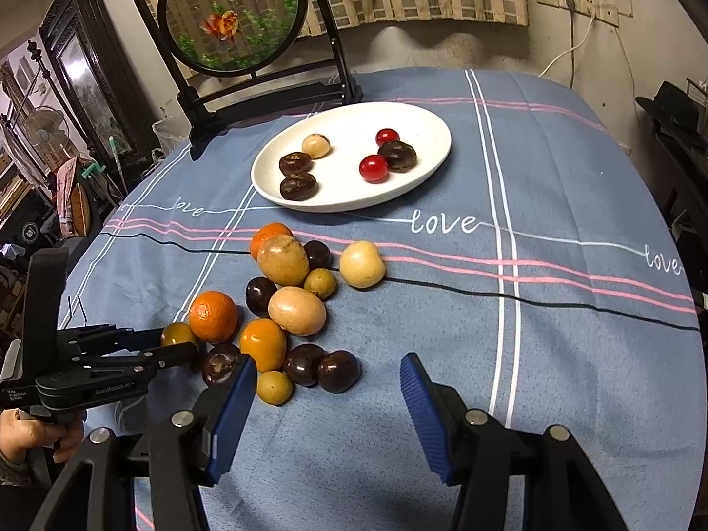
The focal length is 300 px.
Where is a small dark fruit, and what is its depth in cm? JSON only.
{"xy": [259, 289], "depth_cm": 25.1}
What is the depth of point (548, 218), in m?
0.226
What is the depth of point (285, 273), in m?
0.241
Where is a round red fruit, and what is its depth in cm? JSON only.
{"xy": [373, 168], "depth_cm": 30.7}
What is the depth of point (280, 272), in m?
0.241
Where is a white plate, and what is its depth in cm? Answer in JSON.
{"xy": [351, 128], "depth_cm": 41.1}
